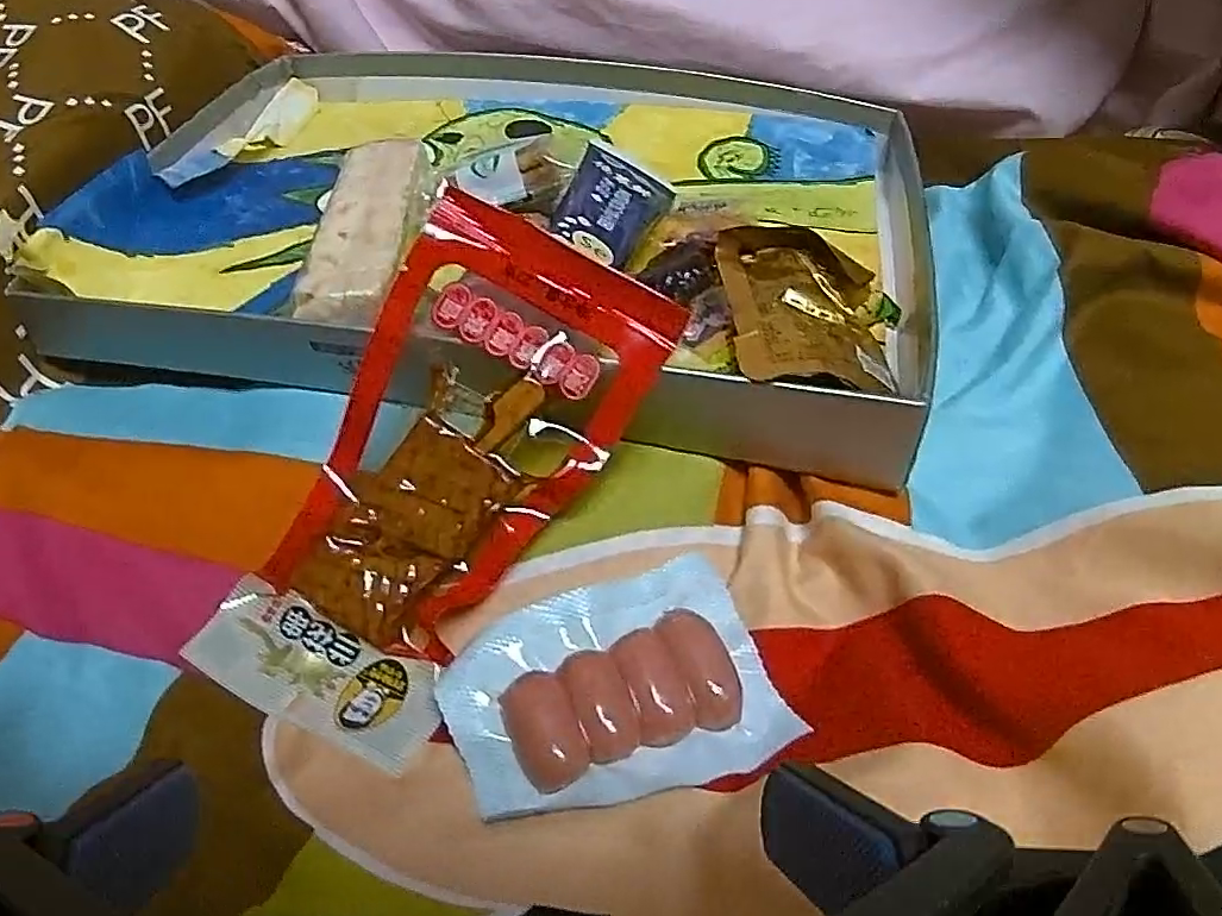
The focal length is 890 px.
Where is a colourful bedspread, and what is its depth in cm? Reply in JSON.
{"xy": [1144, 583], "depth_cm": 19.0}
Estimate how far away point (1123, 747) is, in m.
0.155
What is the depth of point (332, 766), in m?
0.224
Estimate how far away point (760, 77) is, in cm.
40.8
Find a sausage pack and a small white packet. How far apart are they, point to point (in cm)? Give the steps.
Sausage pack: at (615, 691), depth ≈ 22.1 cm
Small white packet: at (536, 642), depth ≈ 23.3 cm
Offset across the image ≈ 2.3 cm
Depth offset = 23.3 − 22.1 = 1.2 cm
Distance = √(offset across the image² + depth offset²) = √(2.3² + 1.2²) = 2.6 cm
